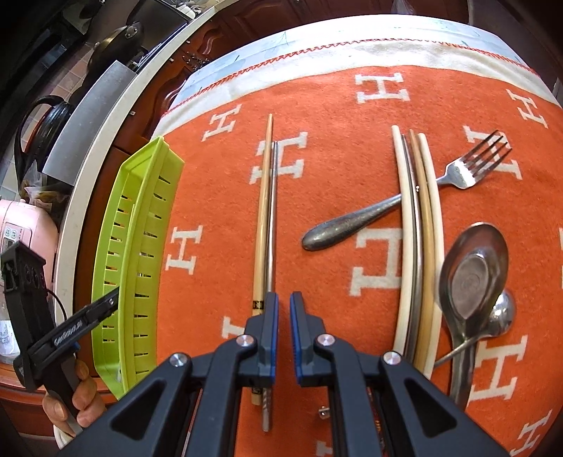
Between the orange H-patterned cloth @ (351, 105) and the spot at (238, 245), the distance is 14.6 cm.
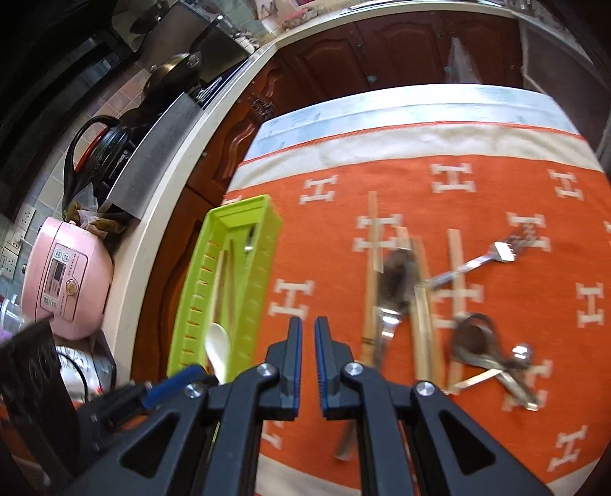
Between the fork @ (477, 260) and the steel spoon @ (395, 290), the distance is 8.9 cm.
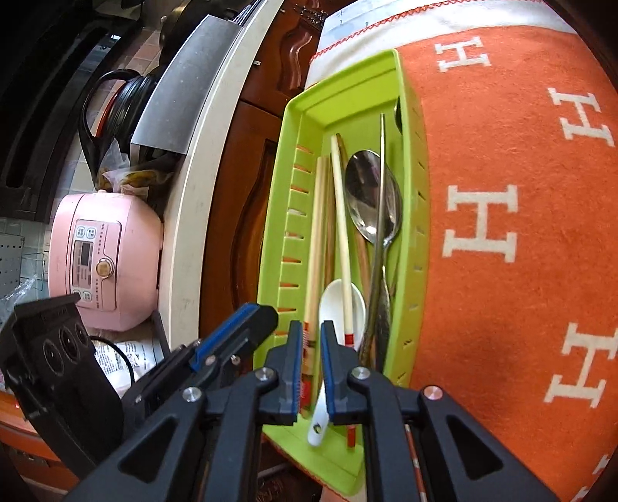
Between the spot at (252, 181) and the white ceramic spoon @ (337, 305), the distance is 23.3 cm.
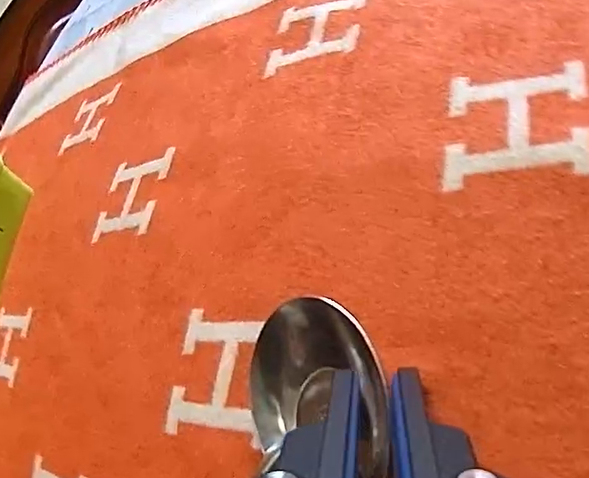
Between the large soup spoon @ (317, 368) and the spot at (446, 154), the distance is 7.4 cm.
